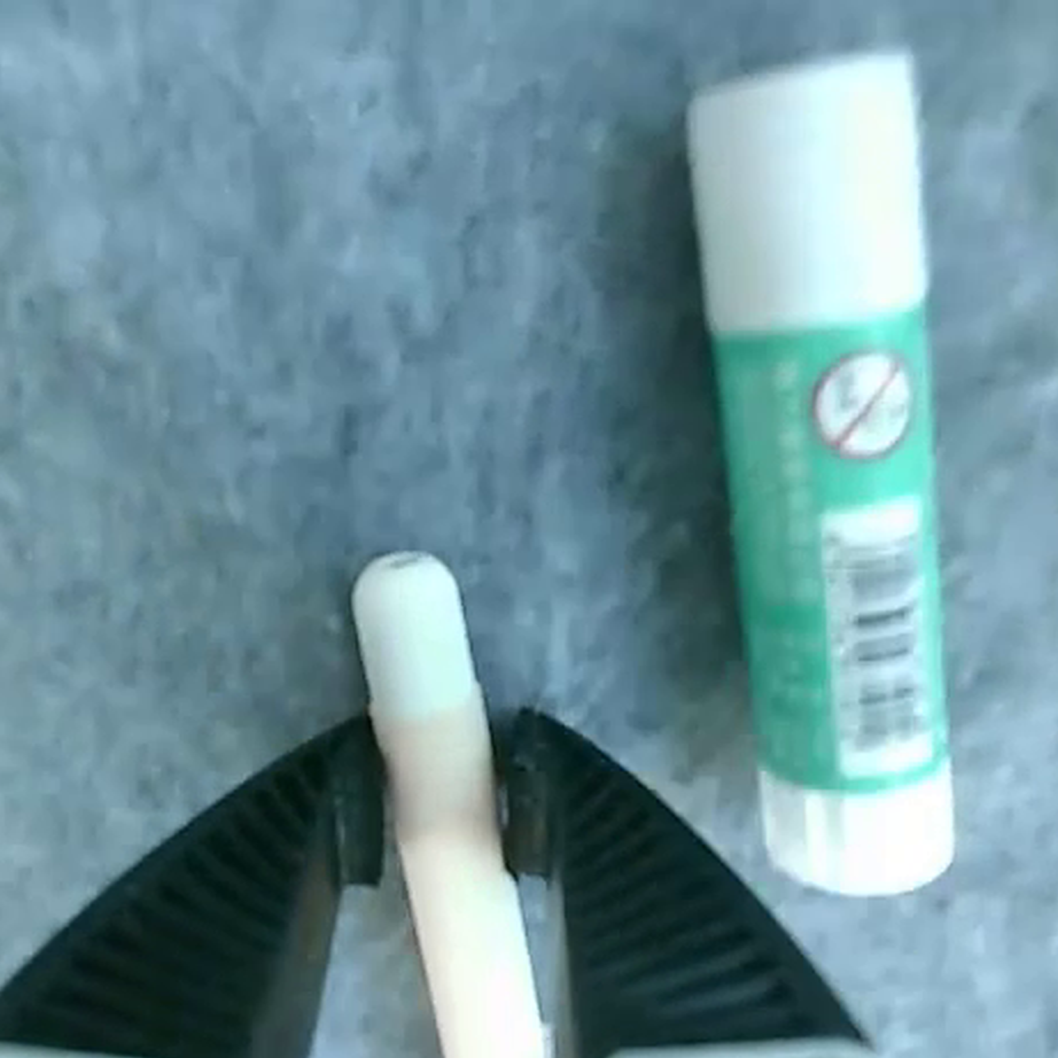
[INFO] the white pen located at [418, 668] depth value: 10.8 centimeters.
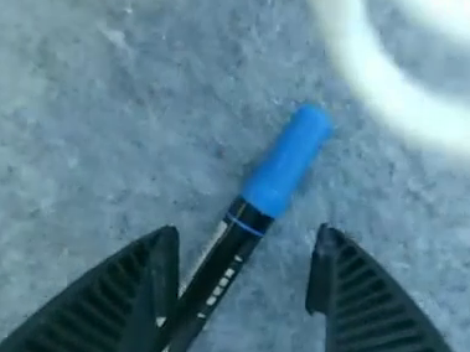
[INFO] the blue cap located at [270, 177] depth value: 12.4 centimeters.
